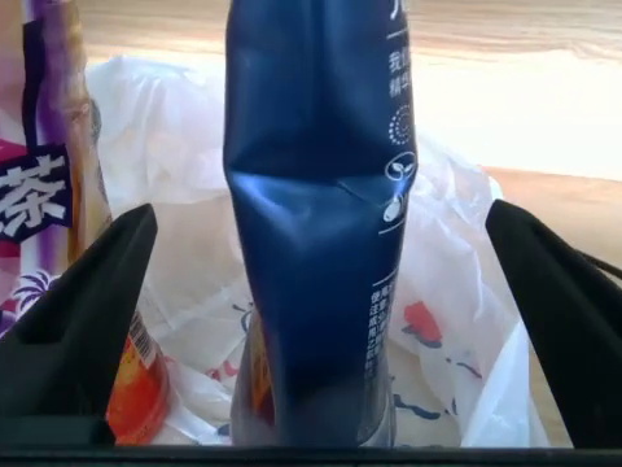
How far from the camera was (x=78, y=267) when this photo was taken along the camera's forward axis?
0.087m

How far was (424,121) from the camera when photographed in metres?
0.401

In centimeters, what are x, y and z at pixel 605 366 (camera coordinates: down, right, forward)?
(2.4, 5.3, 8.0)

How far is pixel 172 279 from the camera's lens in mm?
240

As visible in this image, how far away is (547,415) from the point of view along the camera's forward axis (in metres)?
0.193

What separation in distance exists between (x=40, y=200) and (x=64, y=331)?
0.137 feet

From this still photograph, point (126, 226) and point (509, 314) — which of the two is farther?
point (509, 314)

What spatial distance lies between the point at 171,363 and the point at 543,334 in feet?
0.528

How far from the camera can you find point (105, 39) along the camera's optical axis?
16.78 inches

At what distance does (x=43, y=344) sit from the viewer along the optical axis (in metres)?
0.074

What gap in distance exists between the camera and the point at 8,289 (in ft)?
0.357

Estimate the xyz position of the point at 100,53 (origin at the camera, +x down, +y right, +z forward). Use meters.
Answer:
(-0.186, -0.218, 0.436)

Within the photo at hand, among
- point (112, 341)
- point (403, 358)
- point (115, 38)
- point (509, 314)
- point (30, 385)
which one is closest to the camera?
point (30, 385)

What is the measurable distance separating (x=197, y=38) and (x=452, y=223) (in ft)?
1.041

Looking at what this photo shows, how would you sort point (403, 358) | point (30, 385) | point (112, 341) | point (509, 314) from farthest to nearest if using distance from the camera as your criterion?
point (403, 358) > point (509, 314) > point (112, 341) > point (30, 385)

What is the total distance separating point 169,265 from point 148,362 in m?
0.090

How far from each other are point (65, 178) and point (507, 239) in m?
0.115

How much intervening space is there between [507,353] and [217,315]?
0.460ft

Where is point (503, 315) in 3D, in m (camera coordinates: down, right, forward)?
(0.033, 0.076, 0.173)

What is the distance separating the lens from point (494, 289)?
18.4 cm

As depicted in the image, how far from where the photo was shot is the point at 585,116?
14.49 inches

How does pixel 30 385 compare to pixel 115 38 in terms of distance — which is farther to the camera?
pixel 115 38

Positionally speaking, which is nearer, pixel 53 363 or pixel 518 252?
pixel 53 363
